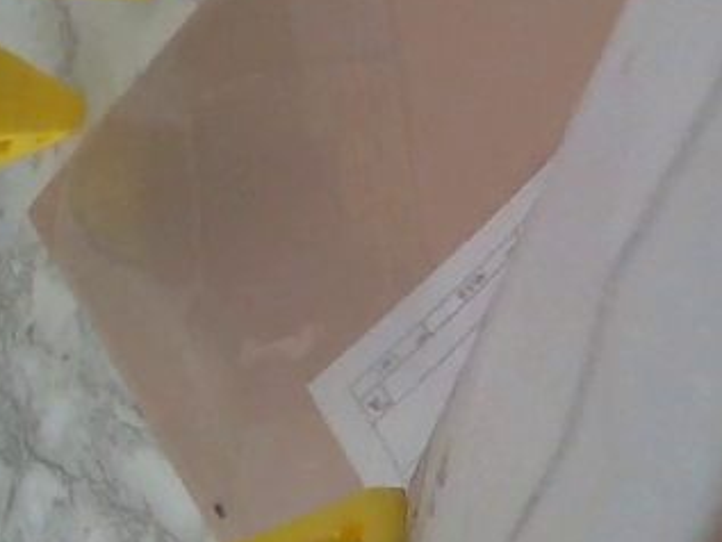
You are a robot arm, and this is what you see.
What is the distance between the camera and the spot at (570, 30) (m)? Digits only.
0.239
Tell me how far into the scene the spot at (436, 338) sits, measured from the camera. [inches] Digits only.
9.3
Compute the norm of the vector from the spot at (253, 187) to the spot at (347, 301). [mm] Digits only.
54
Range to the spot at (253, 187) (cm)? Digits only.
28.3
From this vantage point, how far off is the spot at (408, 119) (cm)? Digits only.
25.9
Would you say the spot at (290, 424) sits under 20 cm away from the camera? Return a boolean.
False
